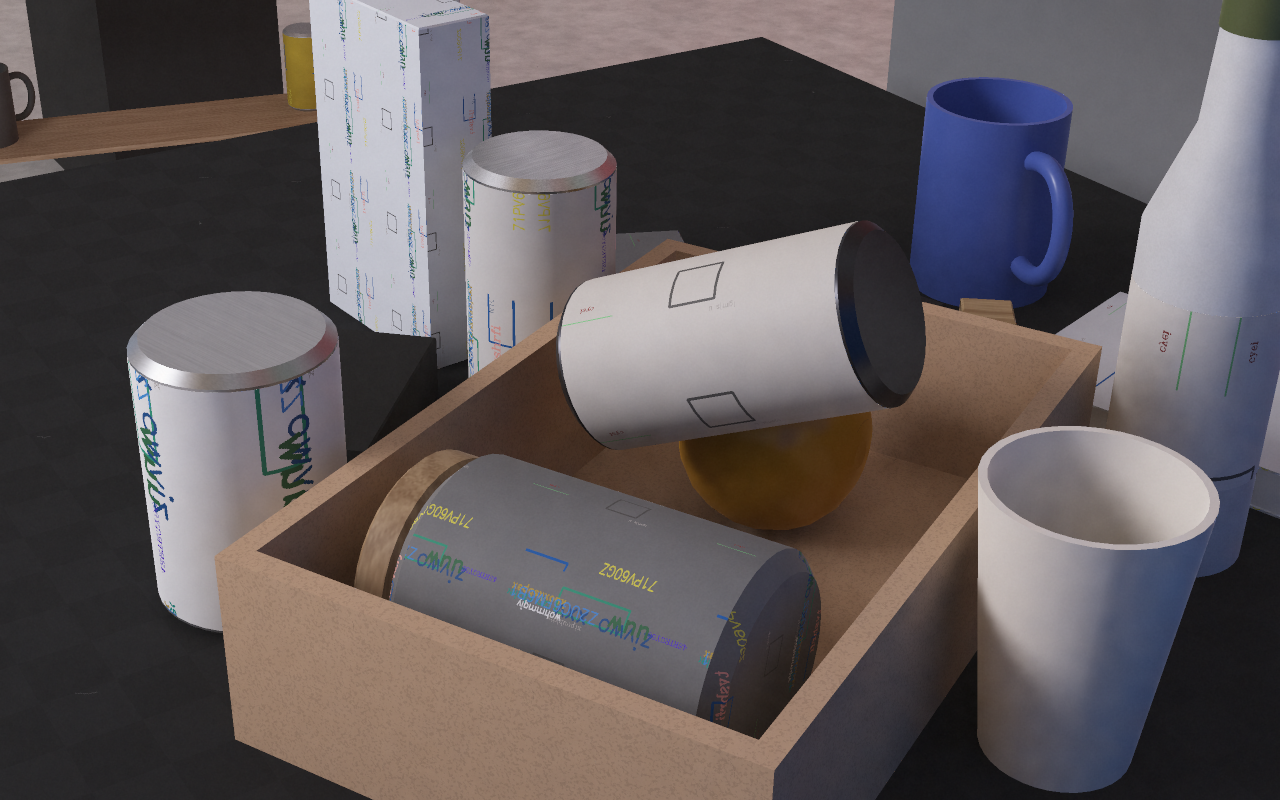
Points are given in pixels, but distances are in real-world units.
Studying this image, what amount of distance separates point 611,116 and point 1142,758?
658 mm

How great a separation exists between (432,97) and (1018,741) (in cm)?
38.1

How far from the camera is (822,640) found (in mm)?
659

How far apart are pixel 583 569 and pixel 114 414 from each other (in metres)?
0.333

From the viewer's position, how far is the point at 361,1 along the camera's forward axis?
79.7 centimetres

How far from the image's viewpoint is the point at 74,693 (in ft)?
2.059

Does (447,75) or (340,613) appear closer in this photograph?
(340,613)

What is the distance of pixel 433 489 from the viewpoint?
595 mm

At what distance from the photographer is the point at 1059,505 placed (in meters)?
0.606

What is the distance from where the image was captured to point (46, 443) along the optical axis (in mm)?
779

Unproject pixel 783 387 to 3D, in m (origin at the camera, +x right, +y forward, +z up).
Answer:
(0.049, 0.611, 0.004)

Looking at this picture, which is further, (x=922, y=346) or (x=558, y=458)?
(x=558, y=458)

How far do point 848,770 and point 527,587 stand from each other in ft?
0.376

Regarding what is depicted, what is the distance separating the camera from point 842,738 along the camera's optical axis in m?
0.536

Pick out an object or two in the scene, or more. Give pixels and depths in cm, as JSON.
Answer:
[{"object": "mug", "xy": [992, 191], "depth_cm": 88.5}, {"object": "box", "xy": [400, 158], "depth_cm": 80.8}]

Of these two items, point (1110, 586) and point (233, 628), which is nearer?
point (1110, 586)

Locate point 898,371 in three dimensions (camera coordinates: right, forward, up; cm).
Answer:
(8.9, 61.5, 1.0)

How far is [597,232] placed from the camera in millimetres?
754
